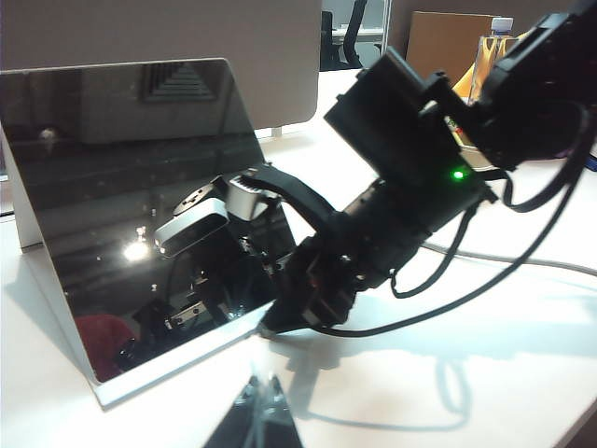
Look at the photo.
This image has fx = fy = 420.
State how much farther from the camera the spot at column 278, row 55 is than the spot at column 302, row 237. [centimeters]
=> 30.4 cm
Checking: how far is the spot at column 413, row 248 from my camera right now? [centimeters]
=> 28.6 cm
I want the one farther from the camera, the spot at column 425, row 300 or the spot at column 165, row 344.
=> the spot at column 425, row 300
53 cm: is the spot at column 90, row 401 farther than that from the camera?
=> no
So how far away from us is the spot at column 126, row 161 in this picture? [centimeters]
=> 36.8 cm
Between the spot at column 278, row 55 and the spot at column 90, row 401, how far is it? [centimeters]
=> 67.1 cm
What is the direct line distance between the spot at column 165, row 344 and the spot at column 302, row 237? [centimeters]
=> 20.2 cm
